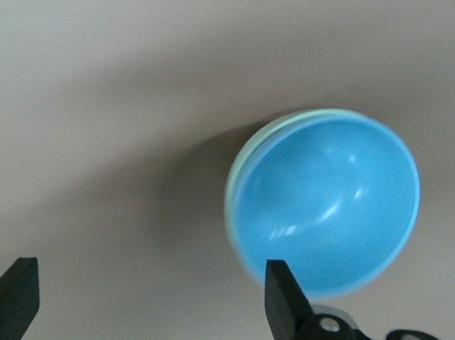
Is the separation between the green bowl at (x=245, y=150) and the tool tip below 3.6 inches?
no
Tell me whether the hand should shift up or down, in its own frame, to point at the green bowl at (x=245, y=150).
up
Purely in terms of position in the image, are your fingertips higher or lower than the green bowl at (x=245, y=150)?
lower
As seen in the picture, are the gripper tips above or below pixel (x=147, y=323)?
above
